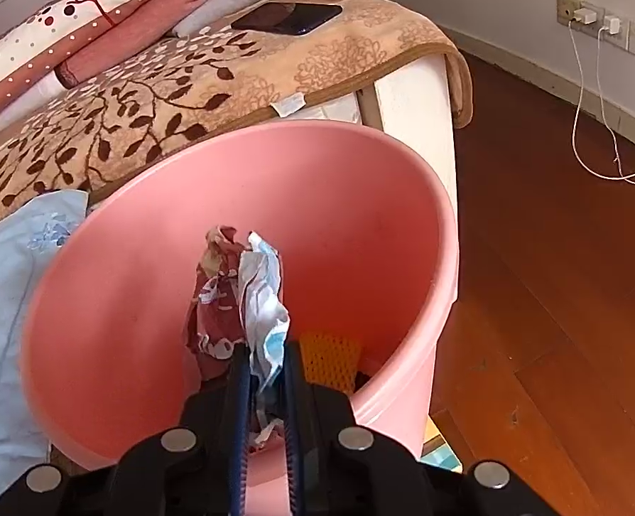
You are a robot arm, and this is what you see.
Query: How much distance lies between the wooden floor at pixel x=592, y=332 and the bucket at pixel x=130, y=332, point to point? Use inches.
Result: 27.4 in
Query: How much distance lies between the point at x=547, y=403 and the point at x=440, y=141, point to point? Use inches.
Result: 16.4 in
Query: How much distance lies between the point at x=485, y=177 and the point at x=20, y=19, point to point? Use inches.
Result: 99.7 in
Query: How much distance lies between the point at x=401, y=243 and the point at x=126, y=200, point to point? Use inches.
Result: 6.9 in
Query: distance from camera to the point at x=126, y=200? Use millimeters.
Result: 263 mm
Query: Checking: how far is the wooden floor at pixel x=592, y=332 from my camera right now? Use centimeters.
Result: 62.9 cm
